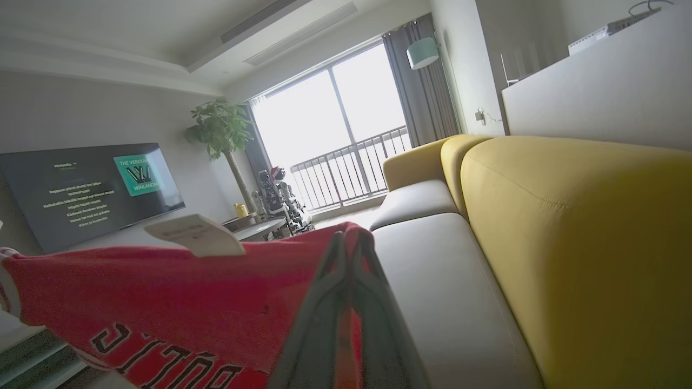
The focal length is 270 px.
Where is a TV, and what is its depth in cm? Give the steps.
Position in the image: (92, 189)
Endpoints: (78, 148), (109, 233)
Apparent size = sqrt((109 - 78)**2 + (233 - 148)**2) = 90 px
Actual size ~ 66.4 cm
Distance from the camera = focal length * actual size / apparent size = 270 * 66.4 / 90 = 199.2 cm
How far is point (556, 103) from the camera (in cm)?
87.5
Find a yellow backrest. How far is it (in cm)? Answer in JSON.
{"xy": [583, 243], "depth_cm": 37.0}
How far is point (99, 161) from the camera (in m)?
1.993
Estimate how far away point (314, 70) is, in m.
3.223
